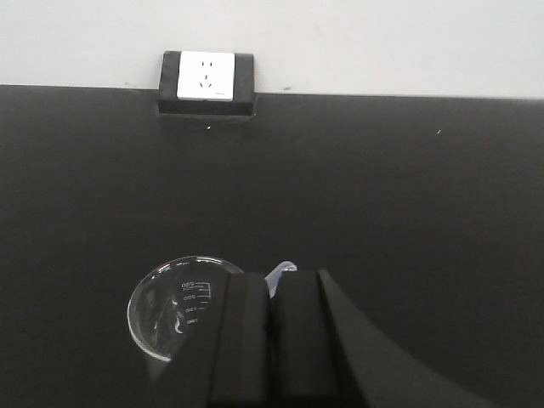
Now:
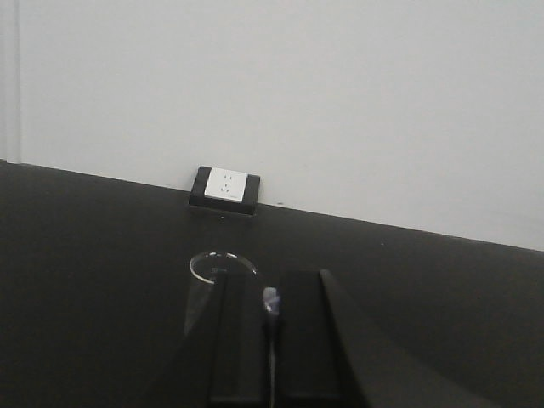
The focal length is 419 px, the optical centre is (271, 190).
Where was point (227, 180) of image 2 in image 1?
[206, 69]
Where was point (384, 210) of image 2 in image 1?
[434, 76]
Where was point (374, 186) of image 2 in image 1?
[420, 44]
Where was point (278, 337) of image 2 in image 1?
on the gripper
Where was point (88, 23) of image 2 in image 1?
out of view
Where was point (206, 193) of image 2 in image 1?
[180, 94]
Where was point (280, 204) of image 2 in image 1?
[287, 89]
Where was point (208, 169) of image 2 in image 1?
[177, 55]
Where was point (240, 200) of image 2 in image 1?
[229, 97]
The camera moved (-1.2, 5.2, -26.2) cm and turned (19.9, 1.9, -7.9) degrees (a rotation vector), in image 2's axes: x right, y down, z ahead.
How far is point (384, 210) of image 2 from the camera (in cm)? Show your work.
Match in image 1: (434, 76)
Lens distortion: small
Without the rotation = (434, 76) rotated by (-19.9, -1.9, 7.9) degrees = (418, 246)
Disparity in y = 246 - 210 = 36 px
Pixels from centre = 246 - 190 = 56 px
Depth = (focal length · move down - pixels from centre · move ahead) / disparity = (419 · 5.2 - 56 · (-26.2)) / 36 = (2178.8 - (-1467.2)) / 36 = 3646 / 36 = 101.3 cm
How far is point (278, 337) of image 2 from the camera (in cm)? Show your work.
Match in image 1: it moves with the camera, so can't triangulate
Depth ≈ 9.1 cm
